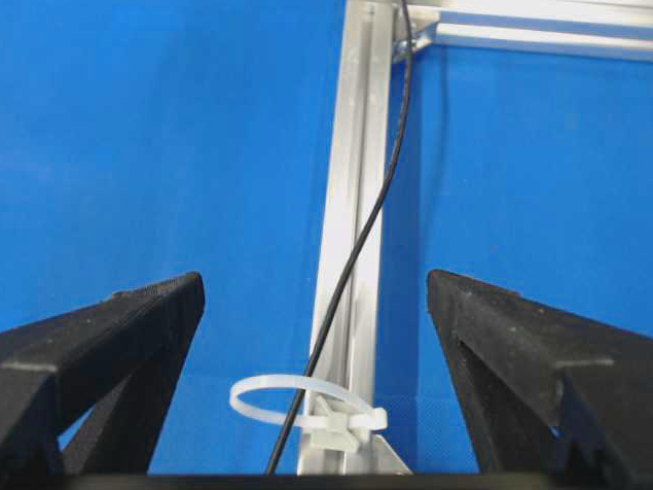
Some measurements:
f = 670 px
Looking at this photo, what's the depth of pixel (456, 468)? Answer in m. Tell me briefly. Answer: About 0.286 m from the camera.
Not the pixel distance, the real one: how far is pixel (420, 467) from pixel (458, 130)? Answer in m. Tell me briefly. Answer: The distance is about 0.194 m.
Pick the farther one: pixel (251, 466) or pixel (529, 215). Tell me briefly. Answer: It would be pixel (529, 215).
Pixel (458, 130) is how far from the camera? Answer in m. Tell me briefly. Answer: The camera is 0.387 m from pixel (458, 130).
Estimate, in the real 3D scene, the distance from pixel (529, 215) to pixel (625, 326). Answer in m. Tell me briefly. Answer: Roughly 0.074 m.
